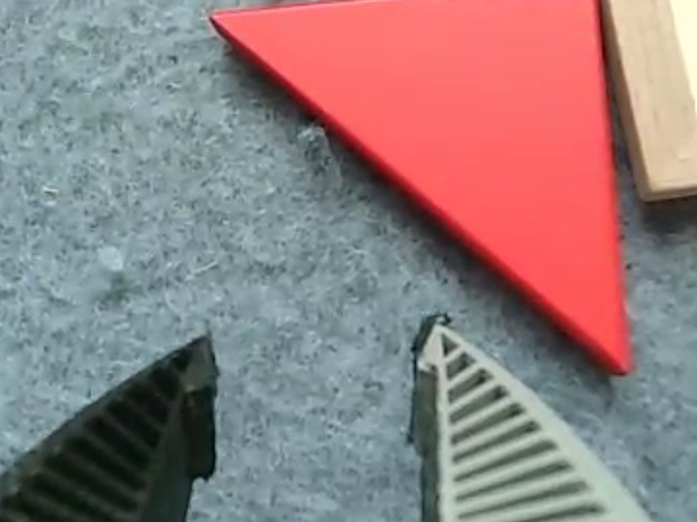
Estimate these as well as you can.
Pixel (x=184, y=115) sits 166 mm from the camera.
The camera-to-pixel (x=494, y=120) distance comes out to 150 mm.
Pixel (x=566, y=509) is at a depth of 93 mm.
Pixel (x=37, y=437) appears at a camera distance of 160 mm.
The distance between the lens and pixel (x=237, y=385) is 157 mm.
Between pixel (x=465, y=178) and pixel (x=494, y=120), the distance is 11 mm.
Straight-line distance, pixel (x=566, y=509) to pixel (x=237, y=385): 77 mm.
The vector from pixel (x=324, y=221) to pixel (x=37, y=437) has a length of 67 mm.
